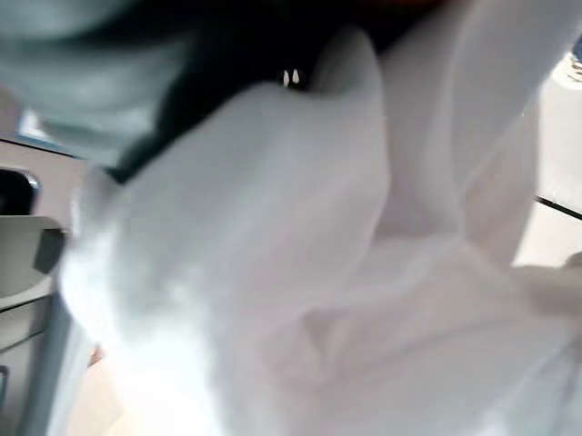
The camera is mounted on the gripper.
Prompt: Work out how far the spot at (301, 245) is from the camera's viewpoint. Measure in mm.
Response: I'd estimate 72 mm.

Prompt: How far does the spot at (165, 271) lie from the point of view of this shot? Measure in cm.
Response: Depth: 6.0 cm.

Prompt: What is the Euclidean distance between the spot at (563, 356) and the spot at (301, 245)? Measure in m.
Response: The distance is about 0.100 m.

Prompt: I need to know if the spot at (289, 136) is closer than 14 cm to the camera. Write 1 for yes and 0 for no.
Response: 1

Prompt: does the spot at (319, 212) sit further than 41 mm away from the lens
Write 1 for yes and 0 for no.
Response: 1

